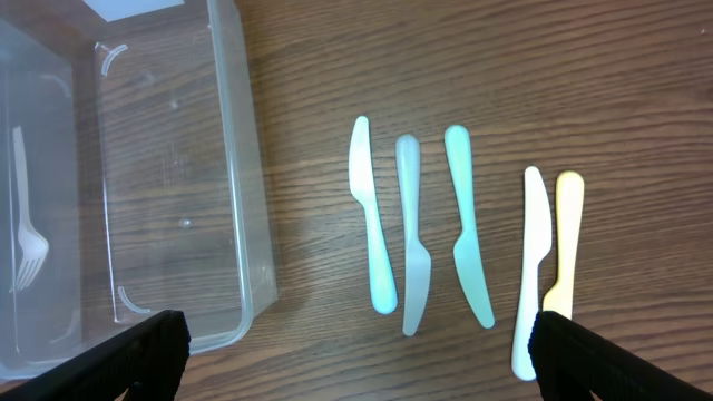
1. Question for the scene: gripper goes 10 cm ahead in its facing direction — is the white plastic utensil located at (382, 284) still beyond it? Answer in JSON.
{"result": true}
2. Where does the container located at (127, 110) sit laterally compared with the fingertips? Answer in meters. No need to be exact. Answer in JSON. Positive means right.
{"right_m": -0.23}
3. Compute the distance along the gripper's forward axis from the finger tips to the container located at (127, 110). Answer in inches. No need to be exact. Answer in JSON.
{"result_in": 12}
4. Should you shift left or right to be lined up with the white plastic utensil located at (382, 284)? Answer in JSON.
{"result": "right"}
